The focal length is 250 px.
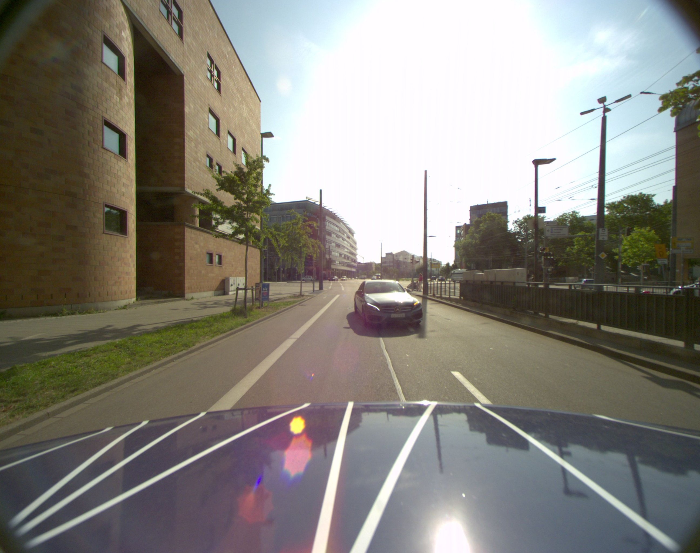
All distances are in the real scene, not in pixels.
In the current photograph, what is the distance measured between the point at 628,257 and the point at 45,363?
6434cm

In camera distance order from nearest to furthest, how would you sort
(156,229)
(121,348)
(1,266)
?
(121,348), (1,266), (156,229)

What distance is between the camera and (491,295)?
31.0 ft

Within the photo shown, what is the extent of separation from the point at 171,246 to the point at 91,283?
5424mm

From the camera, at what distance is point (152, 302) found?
496 inches

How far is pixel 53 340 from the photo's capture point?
19.5 feet

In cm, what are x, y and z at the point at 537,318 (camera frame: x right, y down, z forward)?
(538, 112, 711)

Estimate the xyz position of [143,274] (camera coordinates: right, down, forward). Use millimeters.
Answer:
(-12023, -261, 14220)

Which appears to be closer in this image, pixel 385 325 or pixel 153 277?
pixel 385 325

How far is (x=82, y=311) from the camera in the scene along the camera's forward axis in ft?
29.5

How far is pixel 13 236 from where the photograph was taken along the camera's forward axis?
25.2 ft

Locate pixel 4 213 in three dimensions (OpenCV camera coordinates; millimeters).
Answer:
(-10635, -2015, 7537)

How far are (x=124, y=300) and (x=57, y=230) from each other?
3.44m

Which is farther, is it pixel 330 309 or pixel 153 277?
pixel 153 277

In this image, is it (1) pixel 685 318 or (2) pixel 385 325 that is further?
(2) pixel 385 325

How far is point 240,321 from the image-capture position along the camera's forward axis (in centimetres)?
907

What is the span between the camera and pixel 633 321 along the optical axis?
4.57 metres

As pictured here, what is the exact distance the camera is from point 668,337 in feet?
13.3

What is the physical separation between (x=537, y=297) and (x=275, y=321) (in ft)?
28.8

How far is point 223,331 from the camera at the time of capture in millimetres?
7565

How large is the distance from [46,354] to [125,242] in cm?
748

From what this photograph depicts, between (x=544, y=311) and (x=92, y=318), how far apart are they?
14935 mm

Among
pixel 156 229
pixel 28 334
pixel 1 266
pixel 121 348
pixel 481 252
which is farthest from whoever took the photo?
pixel 481 252
